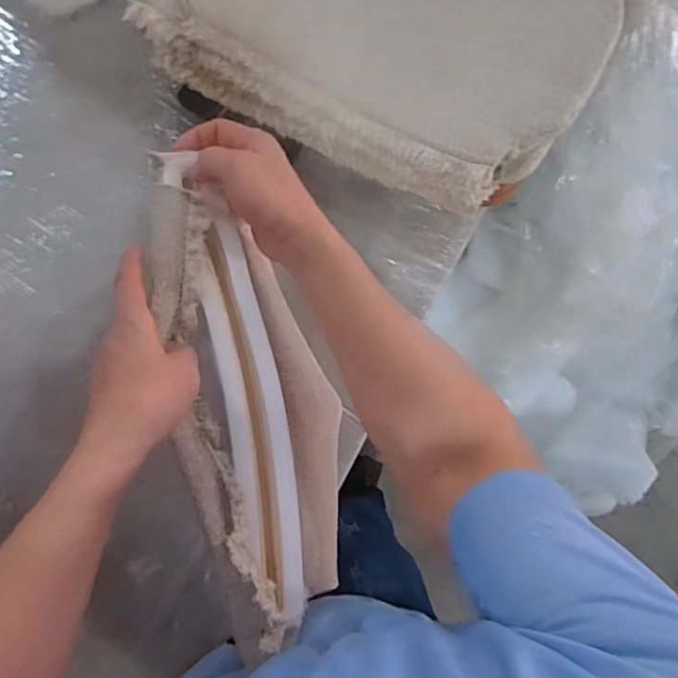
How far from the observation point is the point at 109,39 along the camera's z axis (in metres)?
0.727

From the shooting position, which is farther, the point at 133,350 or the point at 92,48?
the point at 92,48

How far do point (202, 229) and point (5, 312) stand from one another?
35.2 centimetres

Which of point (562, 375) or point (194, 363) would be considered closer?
point (194, 363)

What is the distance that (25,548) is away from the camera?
36.5 cm

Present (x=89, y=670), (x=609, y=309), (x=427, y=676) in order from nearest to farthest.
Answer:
(x=427, y=676) < (x=89, y=670) < (x=609, y=309)

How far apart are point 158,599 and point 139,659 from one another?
6.3cm

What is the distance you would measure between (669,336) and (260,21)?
792 mm

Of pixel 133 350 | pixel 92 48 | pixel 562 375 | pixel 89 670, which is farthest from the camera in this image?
pixel 562 375

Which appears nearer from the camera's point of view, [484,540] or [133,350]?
[484,540]

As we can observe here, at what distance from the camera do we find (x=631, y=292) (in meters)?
0.846

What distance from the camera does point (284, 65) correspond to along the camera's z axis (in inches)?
23.99

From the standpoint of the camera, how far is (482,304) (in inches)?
34.84

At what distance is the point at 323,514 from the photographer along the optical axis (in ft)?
1.709

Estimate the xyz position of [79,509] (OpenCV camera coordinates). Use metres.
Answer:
(-0.171, 0.112, 0.379)

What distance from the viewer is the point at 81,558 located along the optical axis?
37.5 cm

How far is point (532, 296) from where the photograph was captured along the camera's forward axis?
0.834 m

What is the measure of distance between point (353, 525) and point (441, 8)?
0.647 meters

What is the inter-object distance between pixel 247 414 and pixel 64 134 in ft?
1.633

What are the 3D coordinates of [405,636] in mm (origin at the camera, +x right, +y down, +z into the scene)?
(37, 167, 327)

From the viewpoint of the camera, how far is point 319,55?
0.609 metres

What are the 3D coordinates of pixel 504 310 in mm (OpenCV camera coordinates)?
(243, -41, 877)

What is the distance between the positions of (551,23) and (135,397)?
1.804ft
